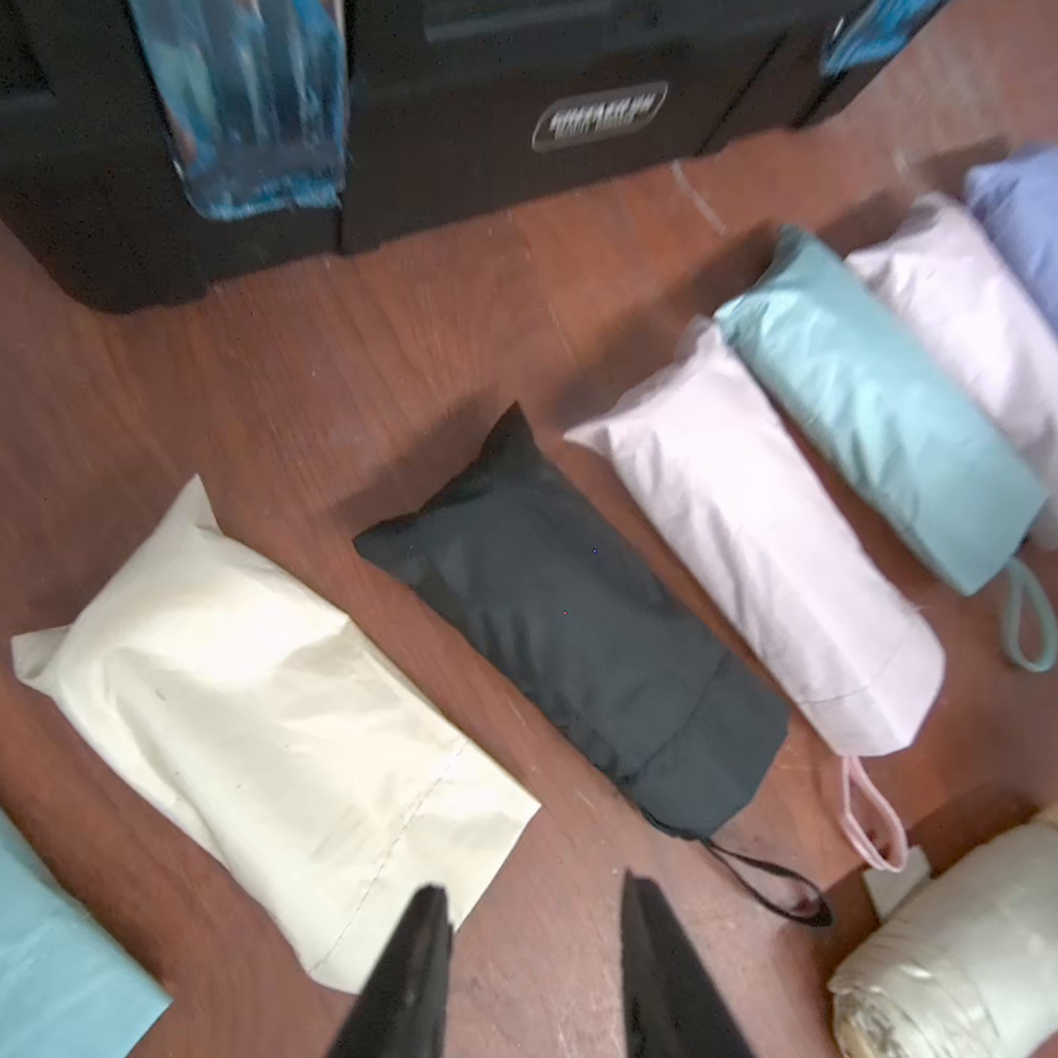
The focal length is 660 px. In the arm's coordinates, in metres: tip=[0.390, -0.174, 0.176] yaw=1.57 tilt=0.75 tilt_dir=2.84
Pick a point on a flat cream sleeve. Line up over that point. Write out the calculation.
Flat cream sleeve: at (267, 730)
Spot straight below the gripper: (430, 783)
Error right in the picture ≈ -0.056 m
Error up in the picture ≈ 0.018 m
Picture right, in the arm's axes = (cos(yaw), sin(yaw)) = (cos(1.57), sin(1.57)) = (0.001, 1.000)
Picture up, in the arm's axes = (-sin(yaw), cos(yaw)) = (-1.000, 0.001)
Move = error right × picture right + error up × picture up = -0.056 × (0.001, 1.000) + 0.018 × (-1.000, 0.001) = (-0.018, -0.056) m
Goal = tip + move = (0.390, -0.174) + (-0.018, -0.056) = (0.372, -0.230) m
Length of the move = √((-0.018)² + (-0.056)²) = 0.059 m
Lined up before the move (within 0.02 m)? 0.059 ≥ 0.02, so no
